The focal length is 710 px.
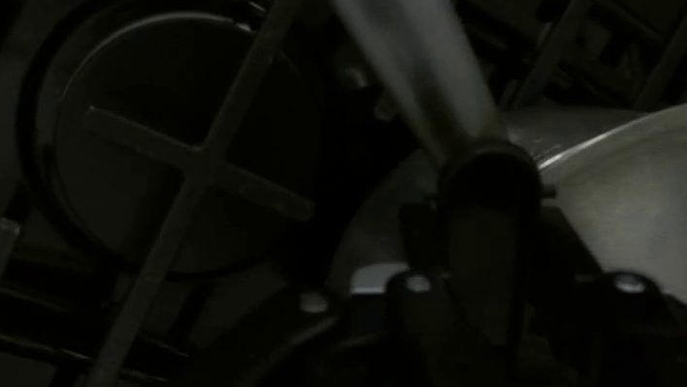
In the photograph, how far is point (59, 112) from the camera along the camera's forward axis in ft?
0.910

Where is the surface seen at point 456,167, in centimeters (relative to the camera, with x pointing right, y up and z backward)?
(2.5, 0.6, -16.0)

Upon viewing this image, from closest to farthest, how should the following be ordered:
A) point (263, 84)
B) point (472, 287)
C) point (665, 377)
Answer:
point (665, 377), point (472, 287), point (263, 84)

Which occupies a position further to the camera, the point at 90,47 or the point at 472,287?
the point at 90,47

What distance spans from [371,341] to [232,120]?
0.149 m

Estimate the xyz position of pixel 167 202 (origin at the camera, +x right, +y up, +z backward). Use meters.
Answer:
(-0.071, -0.003, -0.290)

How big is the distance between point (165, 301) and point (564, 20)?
0.201 meters

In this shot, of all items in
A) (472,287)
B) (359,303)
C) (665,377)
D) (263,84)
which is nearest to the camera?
(665,377)

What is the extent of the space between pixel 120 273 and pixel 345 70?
13.2 cm

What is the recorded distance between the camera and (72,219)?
295 millimetres

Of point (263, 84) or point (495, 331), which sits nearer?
point (495, 331)

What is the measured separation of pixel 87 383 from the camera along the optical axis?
27.3 centimetres

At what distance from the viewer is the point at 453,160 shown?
0.533 feet

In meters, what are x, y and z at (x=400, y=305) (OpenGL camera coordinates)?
(0.010, -0.019, -0.121)

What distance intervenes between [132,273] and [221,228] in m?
0.051

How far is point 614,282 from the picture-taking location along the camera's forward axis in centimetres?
12.7

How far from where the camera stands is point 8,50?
0.279 metres

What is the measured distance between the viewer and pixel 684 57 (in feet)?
0.995

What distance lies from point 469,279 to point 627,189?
5.4 cm

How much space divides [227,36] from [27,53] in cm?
7.8

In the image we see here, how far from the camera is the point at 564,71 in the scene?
0.961 feet

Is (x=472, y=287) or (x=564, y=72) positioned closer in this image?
(x=472, y=287)

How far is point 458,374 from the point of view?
0.312 ft
